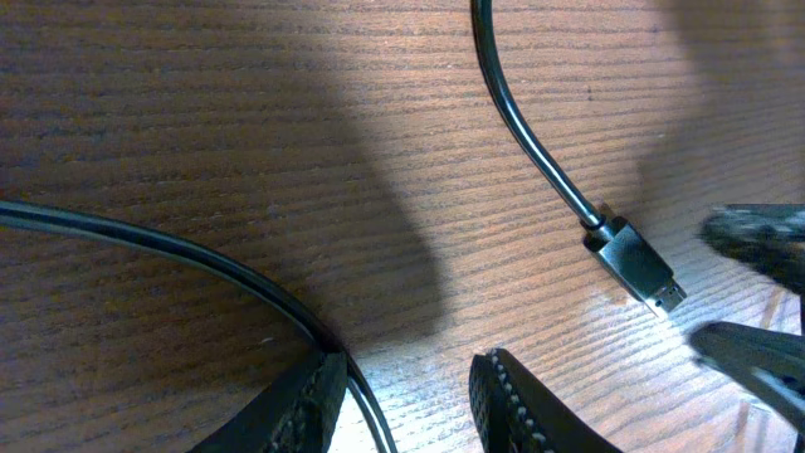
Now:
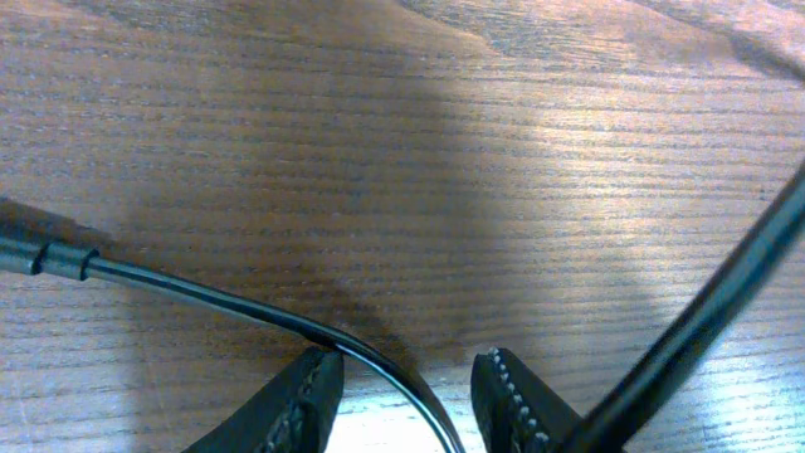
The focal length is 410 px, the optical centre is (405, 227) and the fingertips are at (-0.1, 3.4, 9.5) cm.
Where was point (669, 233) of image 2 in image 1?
[503, 143]
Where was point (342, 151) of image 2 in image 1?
[64, 79]
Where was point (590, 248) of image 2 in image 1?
[418, 168]
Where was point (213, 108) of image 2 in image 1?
out of view
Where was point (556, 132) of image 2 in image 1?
[357, 39]
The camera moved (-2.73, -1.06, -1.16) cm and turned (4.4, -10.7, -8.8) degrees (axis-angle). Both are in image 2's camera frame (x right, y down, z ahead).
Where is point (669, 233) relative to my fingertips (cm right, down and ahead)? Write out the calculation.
In image 1: (503, 143)
Lens distortion: small
Corrected for the turn = (503, 143) rotated by (-4.4, 10.7, 8.8) degrees = (597, 194)
Parallax in x = 597 - 669 = -72 px
Pixels from centre = 597 - 405 = 192 px
Depth = (focal length * move right - pixels from centre * move ahead) / parallax = (410 * (-2.73) - 192 * (-1.16)) / (-72) = (-1119.3 - (-222.72)) / (-72) = -896.58 / (-72) = 12.5 cm
Right of the camera = (x - centre x) * depth / focal length = (669 - 405) * 12.5 / 410 = 8.0 cm
Down from the camera = (y - centre y) * depth / focal length = (233 - 227) * 12.5 / 410 = 0.2 cm
From the fingertips = (right, down, depth) - fingertips = (8.0, 0.2, 12.5) - (-0.1, 3.4, 9.5) = (8.1, -3.2, 3.0) cm
Would closing now pinch that exact spot? no
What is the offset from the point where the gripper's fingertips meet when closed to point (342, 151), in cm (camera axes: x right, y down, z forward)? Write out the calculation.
In image 1: (64, 79)
Lens distortion: small
Corrected for the turn = (64, 79) rotated by (-4.4, 10.7, 8.8) degrees = (203, 91)
Parallax in x = 203 - 342 = -139 px
Pixels from centre = 203 - 405 = -202 px
Depth = (focal length * move right - pixels from centre * move ahead) / parallax = (410 * (-2.73) - (-202) * (-1.16)) / (-139) = (-1119.3 - 234.32) / (-139) = -1353.62 / (-139) = 9.7 cm
Right of the camera = (x - centre x) * depth / focal length = (342 - 405) * 9.7 / 410 = -1.5 cm
Down from the camera = (y - centre y) * depth / focal length = (151 - 227) * 9.7 / 410 = -1.8 cm
From the fingertips = (right, down, depth) - fingertips = (-1.5, -1.8, 9.7) - (-0.1, 3.4, 9.5) = (-1.4, -5.2, 0.2) cm
Would closing now pinch that exact spot? no
